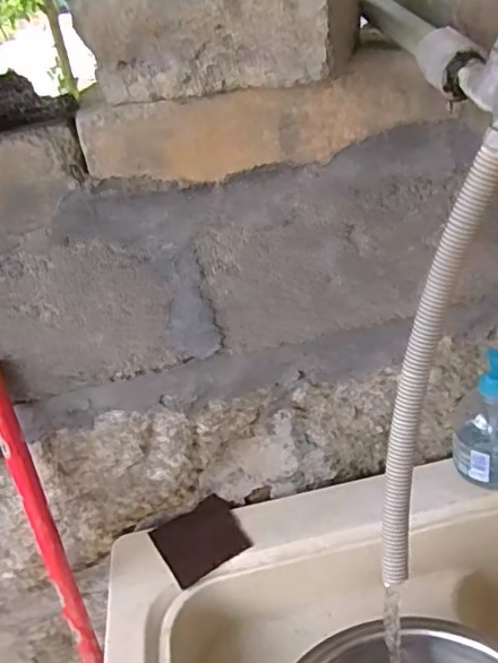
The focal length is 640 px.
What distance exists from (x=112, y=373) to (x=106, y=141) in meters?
0.221

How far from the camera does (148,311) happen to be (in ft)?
1.957

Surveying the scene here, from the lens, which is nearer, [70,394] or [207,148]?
[207,148]

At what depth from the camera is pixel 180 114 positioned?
0.519 meters

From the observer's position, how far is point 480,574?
722 mm

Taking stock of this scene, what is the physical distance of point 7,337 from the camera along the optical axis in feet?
1.914

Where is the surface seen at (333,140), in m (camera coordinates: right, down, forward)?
(0.073, -0.165, 0.549)

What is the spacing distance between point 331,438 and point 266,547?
0.473 feet

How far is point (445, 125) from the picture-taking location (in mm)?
557

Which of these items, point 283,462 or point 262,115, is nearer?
point 262,115

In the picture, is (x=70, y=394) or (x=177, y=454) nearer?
(x=70, y=394)

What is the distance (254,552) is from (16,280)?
0.383 metres

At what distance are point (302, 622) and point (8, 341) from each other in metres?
0.442

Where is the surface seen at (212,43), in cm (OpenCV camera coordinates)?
(-2.7, -21.4, 47.5)

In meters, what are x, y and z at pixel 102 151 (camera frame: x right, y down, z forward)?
(-0.120, -0.148, 0.525)

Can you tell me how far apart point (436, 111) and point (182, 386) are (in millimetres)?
351

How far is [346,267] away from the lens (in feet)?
1.998

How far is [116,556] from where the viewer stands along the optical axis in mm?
734

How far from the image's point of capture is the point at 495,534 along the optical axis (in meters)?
0.721

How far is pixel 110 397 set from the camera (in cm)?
63.7

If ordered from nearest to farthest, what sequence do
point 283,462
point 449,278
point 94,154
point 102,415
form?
1. point 449,278
2. point 94,154
3. point 102,415
4. point 283,462

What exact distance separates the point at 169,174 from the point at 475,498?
47.6 cm

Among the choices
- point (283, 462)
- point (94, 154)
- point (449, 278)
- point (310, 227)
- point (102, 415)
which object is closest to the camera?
point (449, 278)
